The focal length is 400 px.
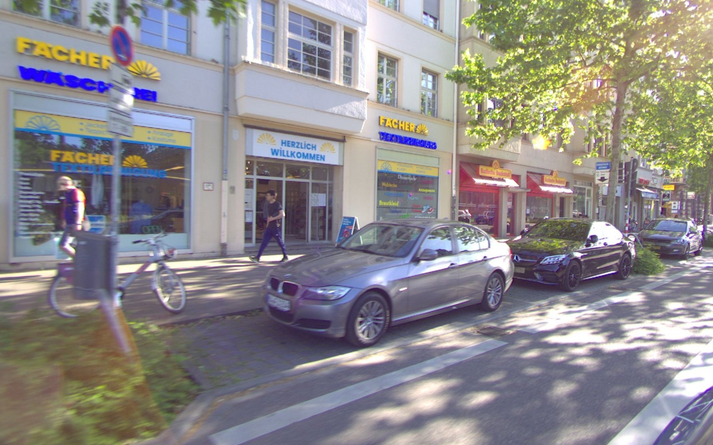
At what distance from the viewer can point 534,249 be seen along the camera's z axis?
832cm

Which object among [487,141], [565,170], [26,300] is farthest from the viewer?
[565,170]

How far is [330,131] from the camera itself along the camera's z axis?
1299cm

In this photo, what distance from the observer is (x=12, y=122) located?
26.8ft

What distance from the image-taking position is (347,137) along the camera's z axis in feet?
44.2

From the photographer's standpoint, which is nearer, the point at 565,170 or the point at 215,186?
the point at 215,186

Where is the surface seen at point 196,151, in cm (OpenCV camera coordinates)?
(-412, -176, 1048)

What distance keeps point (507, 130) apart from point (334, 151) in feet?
22.1

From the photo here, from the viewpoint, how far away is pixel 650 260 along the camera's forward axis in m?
11.2

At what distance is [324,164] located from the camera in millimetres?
14018

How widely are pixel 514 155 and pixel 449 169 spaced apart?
408cm

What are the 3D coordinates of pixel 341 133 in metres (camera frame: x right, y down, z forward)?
(-0.49, -2.83, 13.30)

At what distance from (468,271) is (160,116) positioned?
8.18m

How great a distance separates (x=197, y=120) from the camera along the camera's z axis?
34.3ft

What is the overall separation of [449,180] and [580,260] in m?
9.02

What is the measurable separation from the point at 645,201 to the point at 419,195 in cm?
2738

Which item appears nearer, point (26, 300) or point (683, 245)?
point (26, 300)

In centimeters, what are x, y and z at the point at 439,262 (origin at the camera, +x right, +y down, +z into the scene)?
(113, 52, 549)

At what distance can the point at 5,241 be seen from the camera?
27.0 feet

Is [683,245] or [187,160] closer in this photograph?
[187,160]

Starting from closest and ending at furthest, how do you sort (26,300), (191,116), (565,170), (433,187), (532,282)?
(26,300) → (532,282) → (191,116) → (433,187) → (565,170)

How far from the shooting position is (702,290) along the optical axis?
8208 mm

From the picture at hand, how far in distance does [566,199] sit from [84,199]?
2463cm
